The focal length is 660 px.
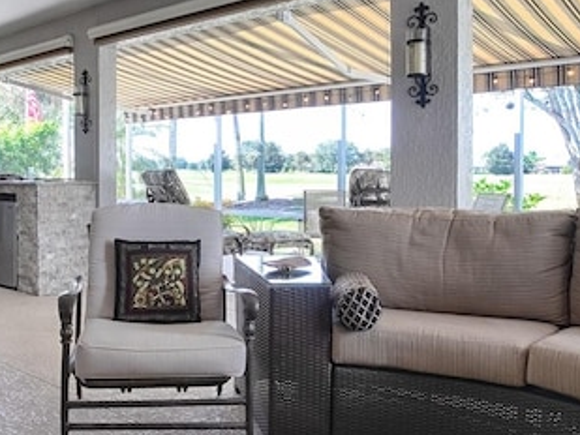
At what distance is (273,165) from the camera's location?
874 centimetres

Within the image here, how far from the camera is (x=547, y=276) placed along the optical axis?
2924 mm

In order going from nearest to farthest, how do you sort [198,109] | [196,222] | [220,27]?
[196,222] < [220,27] < [198,109]

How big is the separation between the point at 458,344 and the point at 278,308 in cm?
67

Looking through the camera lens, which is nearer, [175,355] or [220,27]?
[175,355]

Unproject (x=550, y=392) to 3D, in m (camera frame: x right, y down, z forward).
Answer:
(0.86, 0.59, 2.41)

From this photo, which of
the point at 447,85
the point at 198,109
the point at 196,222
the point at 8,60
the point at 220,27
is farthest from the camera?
the point at 198,109

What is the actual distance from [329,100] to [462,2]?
3016 millimetres

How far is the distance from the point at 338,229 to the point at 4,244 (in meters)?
4.19

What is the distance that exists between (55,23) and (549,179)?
16.3 ft

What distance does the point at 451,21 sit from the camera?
3.91m

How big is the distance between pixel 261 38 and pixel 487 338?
13.5ft

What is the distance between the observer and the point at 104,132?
19.6 ft

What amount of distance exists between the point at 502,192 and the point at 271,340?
4779mm

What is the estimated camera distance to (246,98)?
8031 mm

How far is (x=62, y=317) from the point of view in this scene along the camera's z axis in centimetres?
244

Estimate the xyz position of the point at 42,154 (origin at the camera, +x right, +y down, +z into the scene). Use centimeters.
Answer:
(-381, -97, 973)

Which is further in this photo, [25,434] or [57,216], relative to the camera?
[57,216]

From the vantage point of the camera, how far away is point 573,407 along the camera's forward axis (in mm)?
2336

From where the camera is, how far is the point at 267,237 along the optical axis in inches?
260

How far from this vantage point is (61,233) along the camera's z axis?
5891 mm

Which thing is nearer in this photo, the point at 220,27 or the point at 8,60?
the point at 220,27

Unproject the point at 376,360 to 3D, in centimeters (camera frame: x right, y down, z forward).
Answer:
(32, 55, 265)
